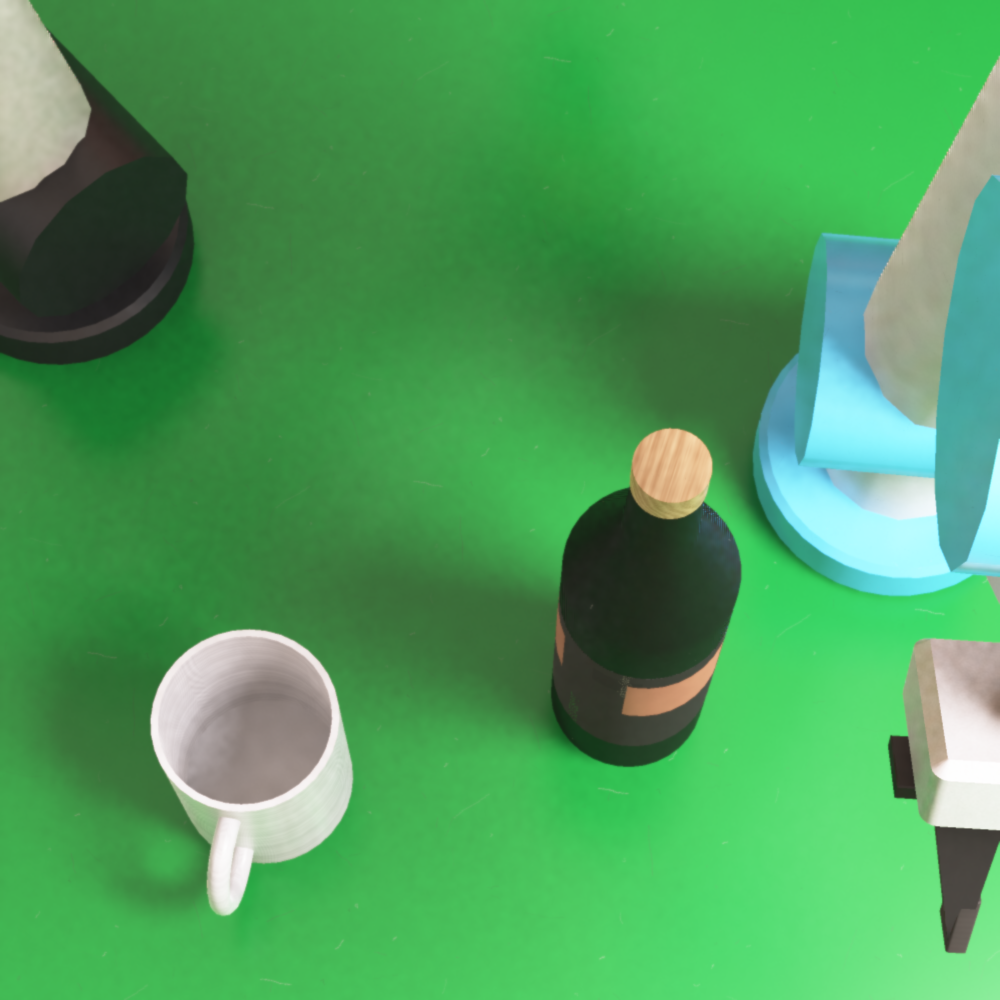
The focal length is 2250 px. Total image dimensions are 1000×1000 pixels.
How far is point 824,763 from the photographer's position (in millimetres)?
1110

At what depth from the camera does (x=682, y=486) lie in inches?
33.02

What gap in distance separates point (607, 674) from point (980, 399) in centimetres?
40.4

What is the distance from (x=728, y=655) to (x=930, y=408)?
21.2 cm

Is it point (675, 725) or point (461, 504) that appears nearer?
point (675, 725)

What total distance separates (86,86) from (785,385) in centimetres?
37.9

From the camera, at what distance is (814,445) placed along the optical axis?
3.336 feet

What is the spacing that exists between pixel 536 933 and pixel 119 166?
1.368 feet

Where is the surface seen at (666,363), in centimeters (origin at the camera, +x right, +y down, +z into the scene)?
(8.8, -7.2, 118.8)

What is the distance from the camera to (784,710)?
3.672 feet

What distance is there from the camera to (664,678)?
97.0 cm

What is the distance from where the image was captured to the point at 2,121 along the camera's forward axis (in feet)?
3.287

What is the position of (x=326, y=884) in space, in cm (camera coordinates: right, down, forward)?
(-8.4, 18.6, 108.7)

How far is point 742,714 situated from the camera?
1.118 meters

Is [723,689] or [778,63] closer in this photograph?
[723,689]

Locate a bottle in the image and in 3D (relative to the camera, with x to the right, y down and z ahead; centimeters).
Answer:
[644, 607], at (5.9, 4.4, 91.5)

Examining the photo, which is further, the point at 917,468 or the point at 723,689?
the point at 723,689

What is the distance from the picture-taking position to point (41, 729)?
111.4 centimetres
